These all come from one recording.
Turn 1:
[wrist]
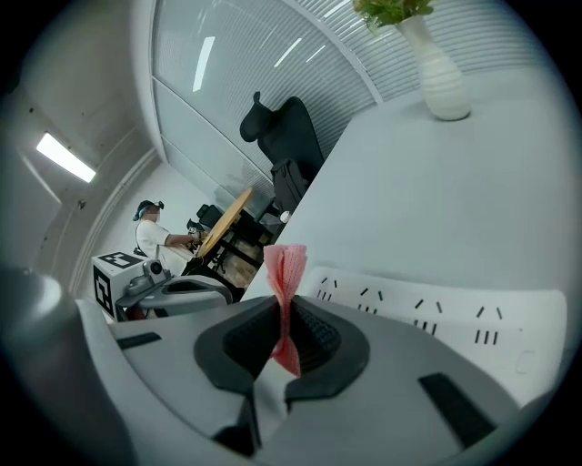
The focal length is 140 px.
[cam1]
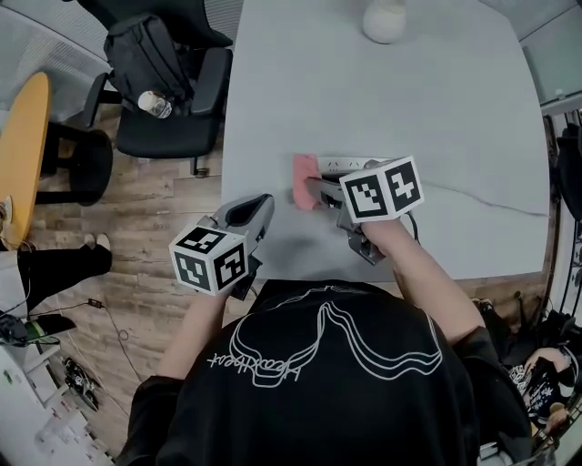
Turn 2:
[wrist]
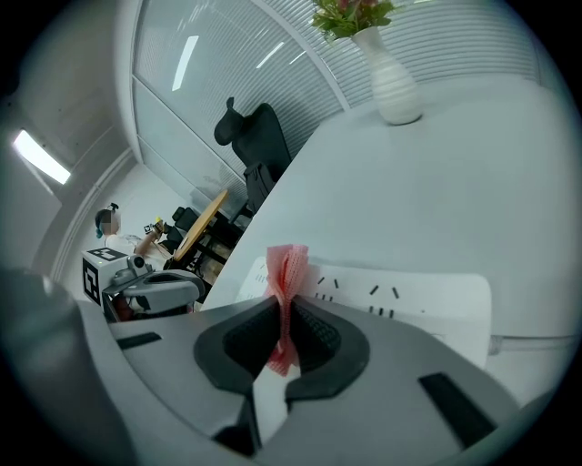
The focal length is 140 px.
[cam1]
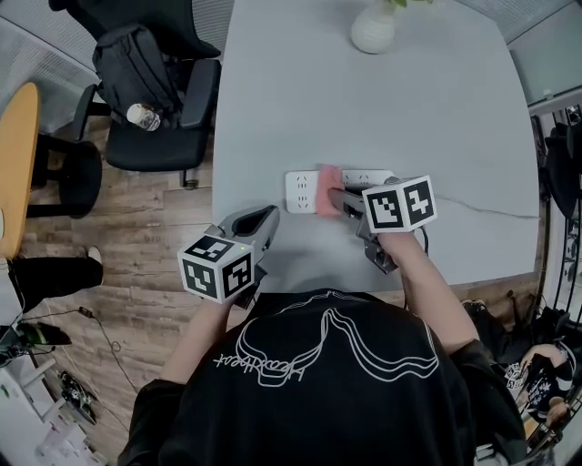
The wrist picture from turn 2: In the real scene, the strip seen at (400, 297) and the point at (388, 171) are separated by 17.4 cm, point to point.
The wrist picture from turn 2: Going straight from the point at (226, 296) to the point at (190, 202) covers 332.3 cm.
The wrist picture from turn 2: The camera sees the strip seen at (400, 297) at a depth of 6.6 cm.
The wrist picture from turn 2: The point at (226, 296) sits 22.7 cm from the camera.
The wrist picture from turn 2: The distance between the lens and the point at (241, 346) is 6.0 cm.
